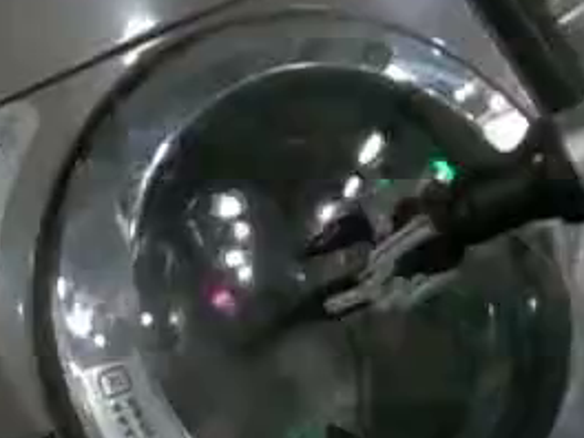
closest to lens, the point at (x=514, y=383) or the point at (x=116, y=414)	the point at (x=116, y=414)
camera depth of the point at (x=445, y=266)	18.4 inches
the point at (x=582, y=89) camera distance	35.5 inches
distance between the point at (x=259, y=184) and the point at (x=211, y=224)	2.6 inches
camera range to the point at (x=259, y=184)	27.8 inches
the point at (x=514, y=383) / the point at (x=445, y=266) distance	12.1 inches
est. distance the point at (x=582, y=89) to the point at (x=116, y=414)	25.6 inches
